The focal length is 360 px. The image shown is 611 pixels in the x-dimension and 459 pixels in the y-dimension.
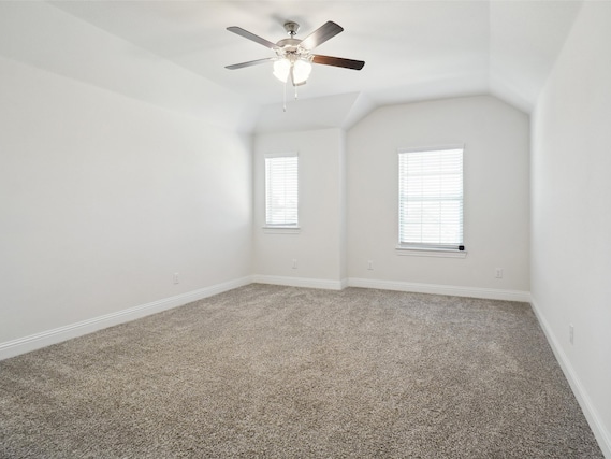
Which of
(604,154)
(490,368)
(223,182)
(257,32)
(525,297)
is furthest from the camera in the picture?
(223,182)

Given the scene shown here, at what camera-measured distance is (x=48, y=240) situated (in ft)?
10.8

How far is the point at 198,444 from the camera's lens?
5.97ft

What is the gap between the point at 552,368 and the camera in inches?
103

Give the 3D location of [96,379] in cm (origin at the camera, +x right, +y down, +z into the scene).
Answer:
(-147, 106, 258)

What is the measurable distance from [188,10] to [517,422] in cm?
355

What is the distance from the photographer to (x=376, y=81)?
430 cm

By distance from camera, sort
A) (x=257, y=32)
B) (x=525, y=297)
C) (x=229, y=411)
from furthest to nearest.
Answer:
(x=525, y=297)
(x=257, y=32)
(x=229, y=411)

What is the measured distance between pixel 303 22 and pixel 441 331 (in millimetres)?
3080

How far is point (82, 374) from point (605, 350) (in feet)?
10.7

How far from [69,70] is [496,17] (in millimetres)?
3670

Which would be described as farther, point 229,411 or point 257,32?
point 257,32

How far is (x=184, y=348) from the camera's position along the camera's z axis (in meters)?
3.15

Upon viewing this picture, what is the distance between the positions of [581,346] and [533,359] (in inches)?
28.4

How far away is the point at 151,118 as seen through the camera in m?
4.25

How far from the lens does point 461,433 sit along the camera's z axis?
185 cm

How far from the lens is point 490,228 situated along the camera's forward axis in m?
4.72

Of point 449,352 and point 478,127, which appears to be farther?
point 478,127

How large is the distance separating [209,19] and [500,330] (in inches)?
152

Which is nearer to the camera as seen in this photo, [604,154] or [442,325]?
[604,154]

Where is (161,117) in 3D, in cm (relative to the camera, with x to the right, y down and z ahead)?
(-172, -134, 437)

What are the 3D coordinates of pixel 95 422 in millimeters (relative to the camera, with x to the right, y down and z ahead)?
(-1168, 1075, 2037)

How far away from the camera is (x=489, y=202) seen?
4.71 meters
